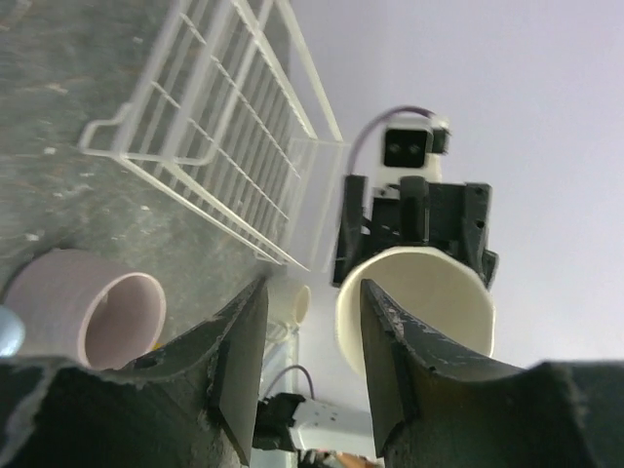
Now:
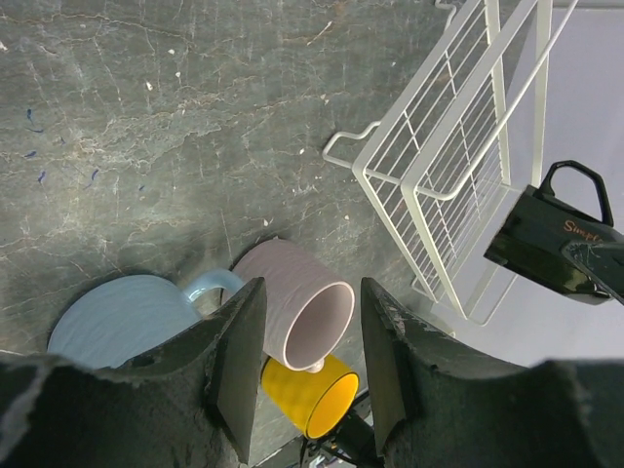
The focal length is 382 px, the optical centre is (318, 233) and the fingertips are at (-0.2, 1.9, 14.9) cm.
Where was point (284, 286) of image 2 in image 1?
[66, 297]
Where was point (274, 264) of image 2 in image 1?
[50, 278]
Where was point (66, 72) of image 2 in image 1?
out of view
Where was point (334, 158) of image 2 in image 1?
[99, 150]
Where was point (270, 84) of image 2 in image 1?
out of view
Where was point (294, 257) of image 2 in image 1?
[76, 264]
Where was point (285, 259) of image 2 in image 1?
[64, 270]
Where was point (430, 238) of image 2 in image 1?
[225, 207]
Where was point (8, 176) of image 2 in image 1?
out of view
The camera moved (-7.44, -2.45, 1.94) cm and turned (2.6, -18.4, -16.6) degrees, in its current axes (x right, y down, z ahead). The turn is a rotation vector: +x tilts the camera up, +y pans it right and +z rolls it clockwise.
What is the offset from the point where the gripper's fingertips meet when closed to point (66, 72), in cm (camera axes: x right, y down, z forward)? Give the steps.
Match in image 1: out of view, so can't triangulate
Depth ≈ 20.6 cm
Right of the camera ≈ -13.8 cm
Down from the camera ≈ -8.8 cm
Offset = (right, down, depth) - fingertips = (-13.8, -8.8, 20.6) - (-0.2, 1.9, 14.9) = (-13.6, -10.7, 5.7) cm
Is that point where the fingertips would close? no
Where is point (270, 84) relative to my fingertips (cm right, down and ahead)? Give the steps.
Match in image 1: out of view, so can't triangulate
Depth ≈ 30.5 cm
Right of the camera = (x - centre x) · depth / focal length = (270 - 318) · 30.5 / 382 = -3.8 cm
Down from the camera = (y - centre y) · depth / focal length = (84 - 233) · 30.5 / 382 = -11.9 cm
Offset = (right, down, depth) - fingertips = (-3.8, -11.9, 30.5) - (-0.2, 1.9, 14.9) = (-3.6, -13.8, 15.6) cm
Is that point where the fingertips would close? no
